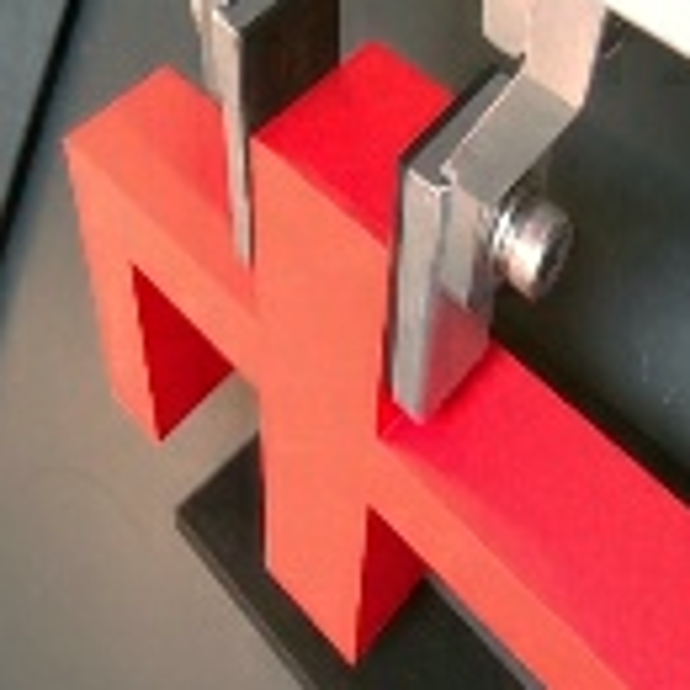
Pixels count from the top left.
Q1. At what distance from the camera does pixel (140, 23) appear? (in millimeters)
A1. 304

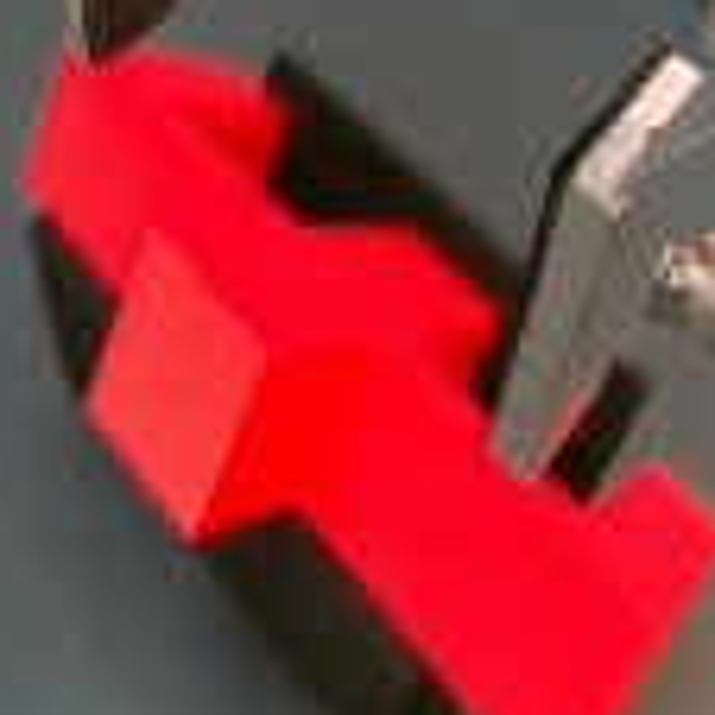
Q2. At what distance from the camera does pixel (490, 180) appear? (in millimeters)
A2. 310

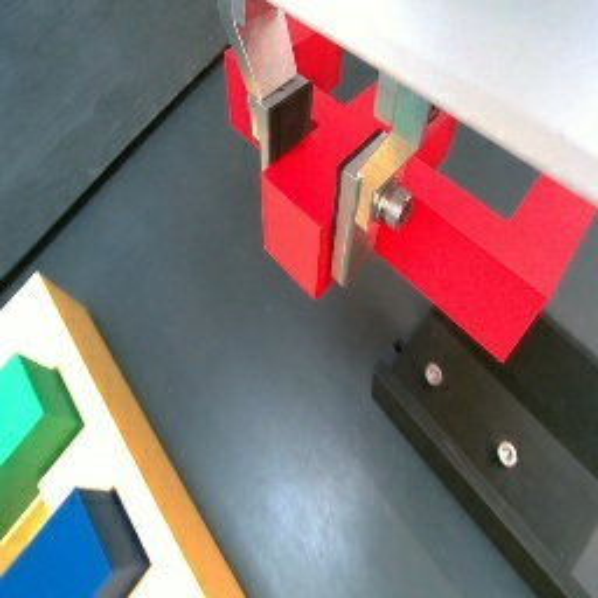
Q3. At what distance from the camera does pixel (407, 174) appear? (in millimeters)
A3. 148

